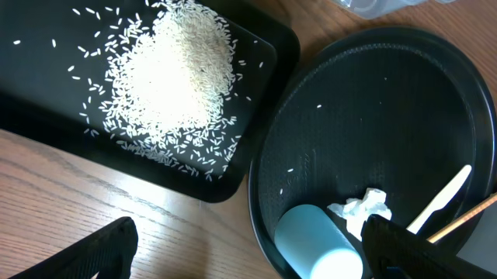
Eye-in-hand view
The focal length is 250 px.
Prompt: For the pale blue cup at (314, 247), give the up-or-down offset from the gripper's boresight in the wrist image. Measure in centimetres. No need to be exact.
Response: 14 centimetres down

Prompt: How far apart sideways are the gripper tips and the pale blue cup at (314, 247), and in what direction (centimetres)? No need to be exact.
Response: 7 centimetres to the right

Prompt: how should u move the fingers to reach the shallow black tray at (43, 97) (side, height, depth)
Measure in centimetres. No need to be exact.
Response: 19 centimetres to the left / 1 centimetre up / 16 centimetres forward

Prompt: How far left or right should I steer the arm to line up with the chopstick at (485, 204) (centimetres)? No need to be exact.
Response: 34 centimetres to the right

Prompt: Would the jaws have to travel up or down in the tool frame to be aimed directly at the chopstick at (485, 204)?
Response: Down

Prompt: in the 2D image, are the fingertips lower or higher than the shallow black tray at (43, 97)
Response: Lower

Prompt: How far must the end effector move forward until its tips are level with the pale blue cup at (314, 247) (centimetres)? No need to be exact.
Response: Roughly 11 centimetres

